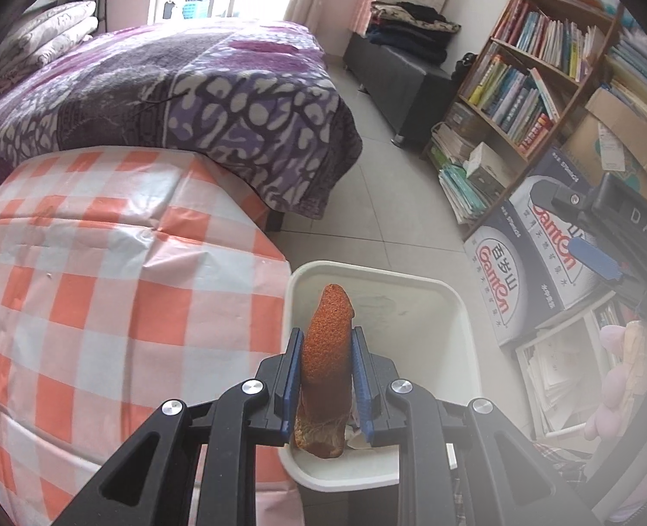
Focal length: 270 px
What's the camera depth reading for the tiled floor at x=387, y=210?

79.6 centimetres

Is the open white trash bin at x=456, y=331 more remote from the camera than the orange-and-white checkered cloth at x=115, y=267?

yes

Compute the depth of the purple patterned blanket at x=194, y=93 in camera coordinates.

31.9 centimetres

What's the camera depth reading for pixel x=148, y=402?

15.9 centimetres

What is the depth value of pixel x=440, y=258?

74.7 centimetres

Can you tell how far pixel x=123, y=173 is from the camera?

27.4 centimetres

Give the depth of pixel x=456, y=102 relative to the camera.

81.8 centimetres

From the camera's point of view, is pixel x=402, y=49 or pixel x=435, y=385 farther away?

pixel x=402, y=49

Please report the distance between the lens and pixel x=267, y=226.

60.3 centimetres

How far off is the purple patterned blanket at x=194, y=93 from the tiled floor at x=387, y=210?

63.2 centimetres

